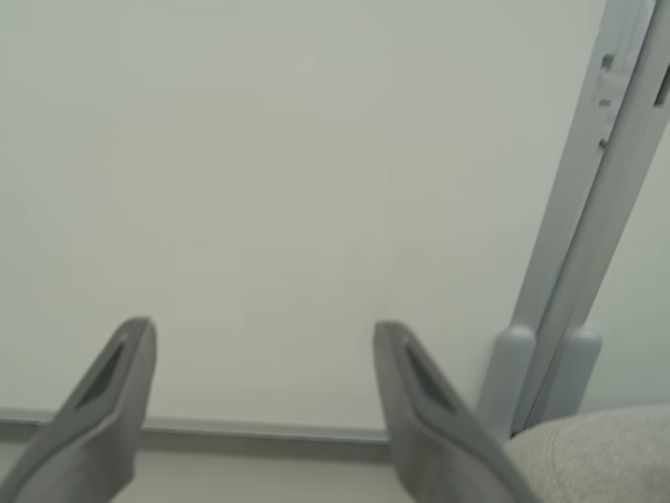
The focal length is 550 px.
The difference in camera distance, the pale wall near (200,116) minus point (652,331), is -0.124 m.
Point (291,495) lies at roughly 0.590 m from the camera.
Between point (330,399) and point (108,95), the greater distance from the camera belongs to point (330,399).
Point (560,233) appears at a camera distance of 0.523 m.
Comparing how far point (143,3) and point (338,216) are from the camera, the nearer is point (143,3).
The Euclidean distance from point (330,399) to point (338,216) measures 0.209 m.
